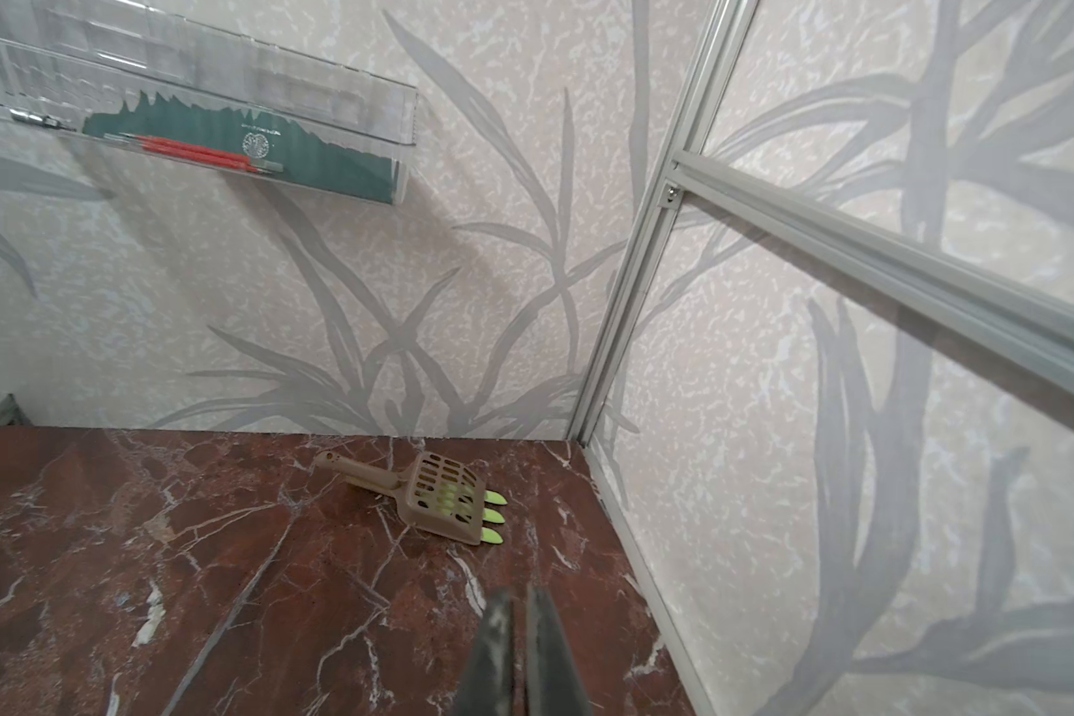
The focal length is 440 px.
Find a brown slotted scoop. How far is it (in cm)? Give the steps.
Pixel: (441, 493)
Endpoints: (322, 454), (502, 517)
Span in the image = sqrt((502 - 322)**2 + (517 - 454)**2) = 191 px
Physical span ~ 21.7 cm
Depth = focal length * physical span / span in the image = 440 * 21.7 / 191 = 50.0 cm
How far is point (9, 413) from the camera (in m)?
0.511
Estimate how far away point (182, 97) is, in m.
0.338
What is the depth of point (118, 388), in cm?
53.8
